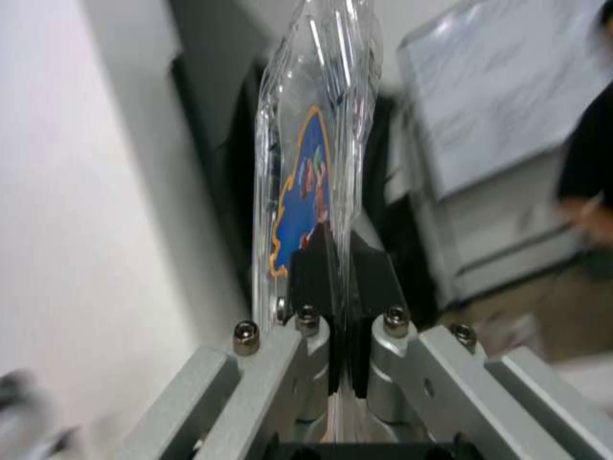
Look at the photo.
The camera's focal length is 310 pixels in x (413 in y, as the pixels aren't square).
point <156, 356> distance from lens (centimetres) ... 72.0
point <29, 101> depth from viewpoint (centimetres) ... 68.2
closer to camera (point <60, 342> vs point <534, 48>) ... point <60, 342>
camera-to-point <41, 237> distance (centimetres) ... 71.9
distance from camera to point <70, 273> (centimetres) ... 72.1
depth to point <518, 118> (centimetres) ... 230.0
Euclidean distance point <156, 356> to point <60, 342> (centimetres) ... 25.0
